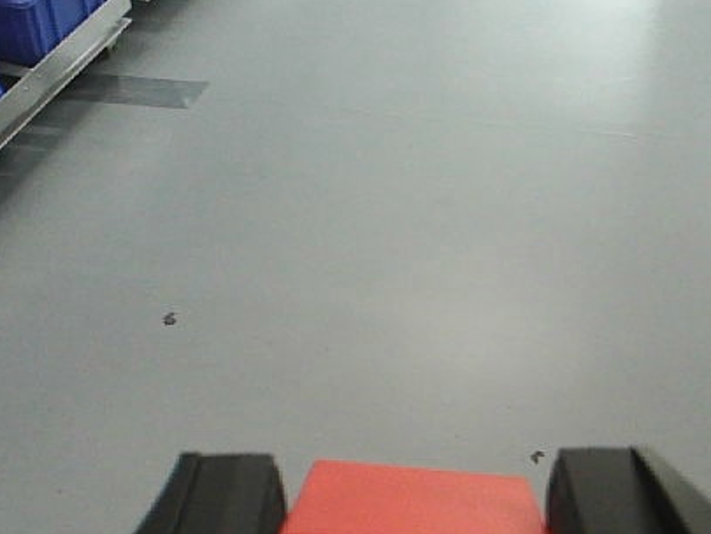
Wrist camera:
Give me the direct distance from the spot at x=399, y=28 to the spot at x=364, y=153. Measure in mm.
That's roughly 592 millimetres.
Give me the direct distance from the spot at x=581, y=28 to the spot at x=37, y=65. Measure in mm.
That's roughly 1356 millimetres.
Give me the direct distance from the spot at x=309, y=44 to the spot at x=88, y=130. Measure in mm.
That's roughly 634 millimetres.
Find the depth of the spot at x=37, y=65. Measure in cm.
Roughly 209.1 centimetres from the viewpoint.
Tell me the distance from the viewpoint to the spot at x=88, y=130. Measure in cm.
Close to 224.4 centimetres.
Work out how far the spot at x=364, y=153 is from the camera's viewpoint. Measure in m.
I'd say 1.991 metres.
